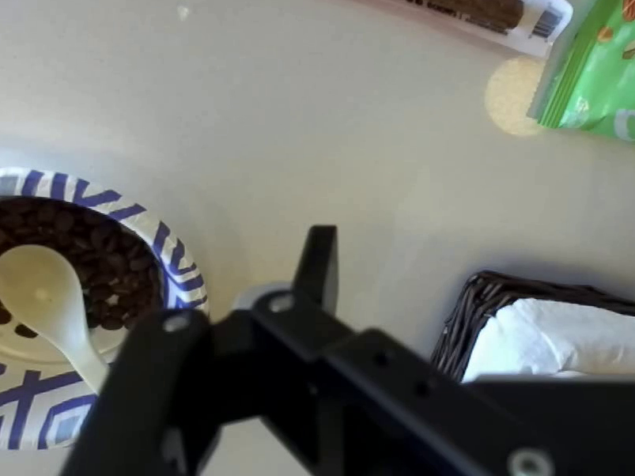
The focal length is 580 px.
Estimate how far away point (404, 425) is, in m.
0.079
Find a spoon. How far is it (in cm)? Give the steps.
Location: (41, 293)
Endpoints: (38, 335), (81, 288)
Size in pixels = sqrt((81 - 38)^2 + (335 - 288)^2) = 64 px
Actual size: about 3.3 cm
Distance = focal length * actual size / size in pixels = 580 * 3.3 / 64 = 29.9 cm
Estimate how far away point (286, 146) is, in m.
0.296
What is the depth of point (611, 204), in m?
0.360
